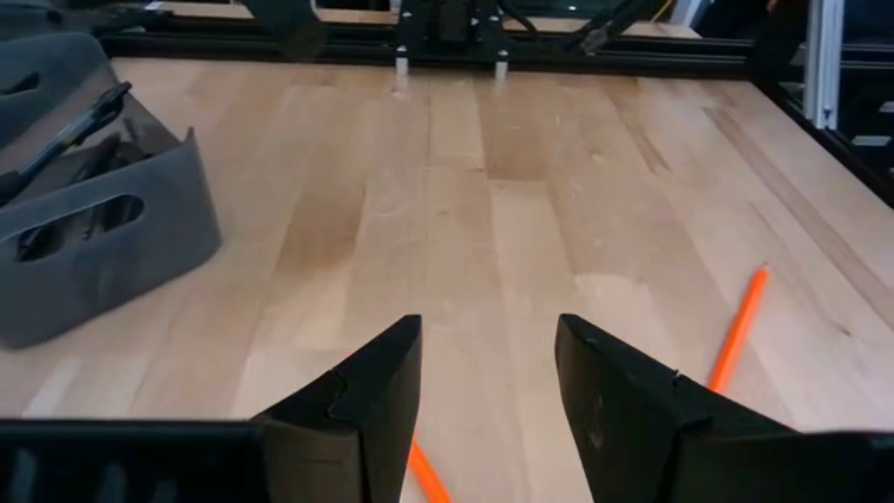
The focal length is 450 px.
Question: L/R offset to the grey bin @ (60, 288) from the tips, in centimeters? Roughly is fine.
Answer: 21 centimeters left.

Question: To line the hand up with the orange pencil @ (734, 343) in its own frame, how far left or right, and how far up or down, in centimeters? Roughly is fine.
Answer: Move 15 centimeters right and 8 centimeters down.

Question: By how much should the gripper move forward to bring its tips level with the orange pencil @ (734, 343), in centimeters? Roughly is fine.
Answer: Estimated 13 centimeters.

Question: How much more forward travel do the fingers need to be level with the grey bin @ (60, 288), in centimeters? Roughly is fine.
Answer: Roughly 11 centimeters ahead of the tips.

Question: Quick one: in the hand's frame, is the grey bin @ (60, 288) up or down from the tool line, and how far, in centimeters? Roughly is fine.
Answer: It's 4 centimeters down in the gripper's frame.

